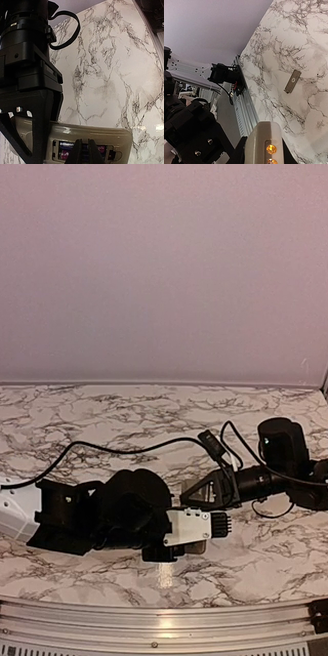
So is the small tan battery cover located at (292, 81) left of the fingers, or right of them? Right
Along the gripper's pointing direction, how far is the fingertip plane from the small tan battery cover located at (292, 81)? Around 18.5 centimetres
